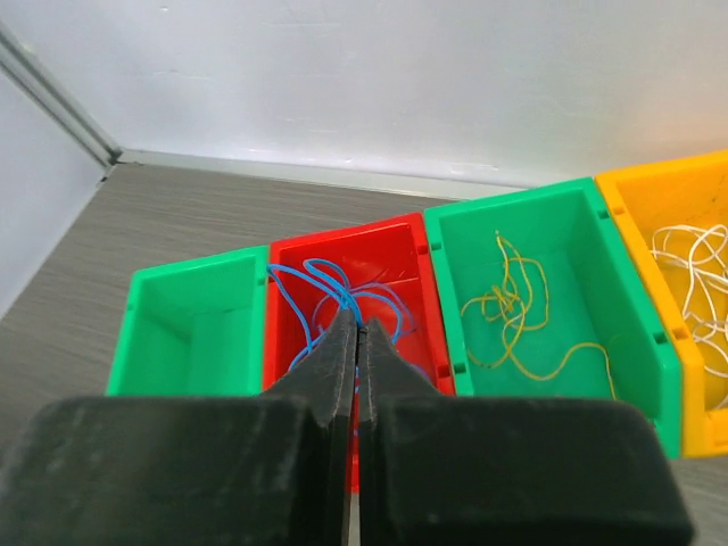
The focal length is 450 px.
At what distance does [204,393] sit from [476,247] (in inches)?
10.14

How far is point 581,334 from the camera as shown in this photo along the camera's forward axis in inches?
12.75

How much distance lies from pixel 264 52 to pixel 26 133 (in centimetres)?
35.4

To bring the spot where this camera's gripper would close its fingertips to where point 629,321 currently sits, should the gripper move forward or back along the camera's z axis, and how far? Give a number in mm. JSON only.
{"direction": "forward", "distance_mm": 116}

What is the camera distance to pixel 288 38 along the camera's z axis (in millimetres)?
377

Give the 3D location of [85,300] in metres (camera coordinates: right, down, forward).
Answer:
(-0.300, 0.030, 0.473)

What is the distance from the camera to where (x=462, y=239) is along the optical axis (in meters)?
0.340

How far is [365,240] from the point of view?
0.337 meters

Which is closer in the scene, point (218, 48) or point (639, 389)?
point (639, 389)

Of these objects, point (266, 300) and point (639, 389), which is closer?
point (639, 389)

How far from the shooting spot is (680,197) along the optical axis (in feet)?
1.006

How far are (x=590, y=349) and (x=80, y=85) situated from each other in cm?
62.0

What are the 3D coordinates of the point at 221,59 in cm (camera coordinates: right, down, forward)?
(-13.9, -20.4, 42.4)

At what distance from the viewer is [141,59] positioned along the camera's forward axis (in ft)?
1.505

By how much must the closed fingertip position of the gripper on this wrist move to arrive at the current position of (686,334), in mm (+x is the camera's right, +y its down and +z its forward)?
(177, 16, 90)

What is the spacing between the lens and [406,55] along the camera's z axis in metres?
0.354

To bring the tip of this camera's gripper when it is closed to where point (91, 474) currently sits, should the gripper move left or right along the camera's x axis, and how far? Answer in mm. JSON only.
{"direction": "left", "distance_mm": 16}

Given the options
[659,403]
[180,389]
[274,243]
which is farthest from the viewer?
[180,389]

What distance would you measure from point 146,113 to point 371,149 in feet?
0.959

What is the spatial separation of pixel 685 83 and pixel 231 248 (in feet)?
1.328

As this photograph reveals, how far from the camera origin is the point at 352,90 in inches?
15.90

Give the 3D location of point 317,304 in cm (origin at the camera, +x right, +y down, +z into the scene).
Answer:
(-4.1, 2.7, 38.5)

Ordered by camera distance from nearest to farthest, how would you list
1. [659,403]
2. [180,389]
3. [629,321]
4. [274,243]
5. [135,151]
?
[659,403]
[629,321]
[274,243]
[180,389]
[135,151]

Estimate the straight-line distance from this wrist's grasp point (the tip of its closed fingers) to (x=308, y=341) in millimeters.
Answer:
209

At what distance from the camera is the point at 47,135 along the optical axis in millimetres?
562

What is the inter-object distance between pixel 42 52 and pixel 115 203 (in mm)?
180

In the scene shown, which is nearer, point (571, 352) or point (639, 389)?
point (639, 389)
